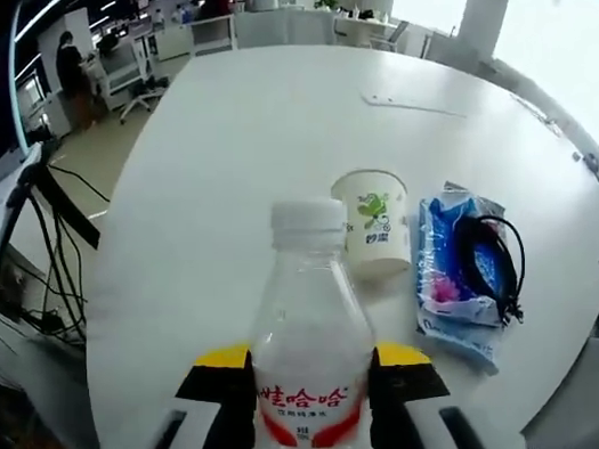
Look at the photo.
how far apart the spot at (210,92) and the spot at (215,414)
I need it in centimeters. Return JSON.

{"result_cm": 56.6}

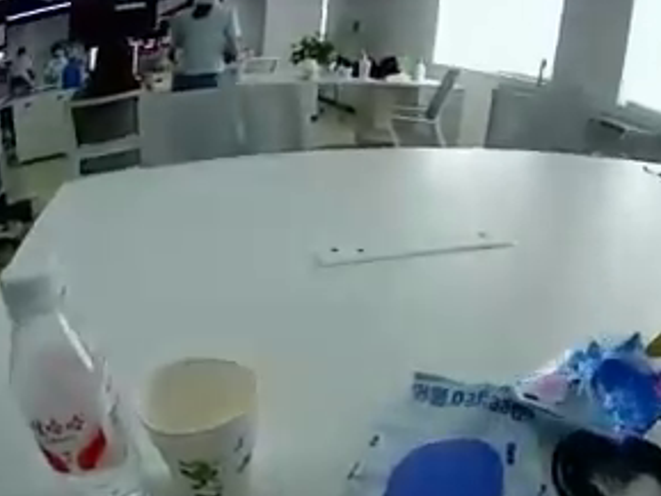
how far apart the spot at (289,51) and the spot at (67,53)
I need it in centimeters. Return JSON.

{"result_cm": 295.5}

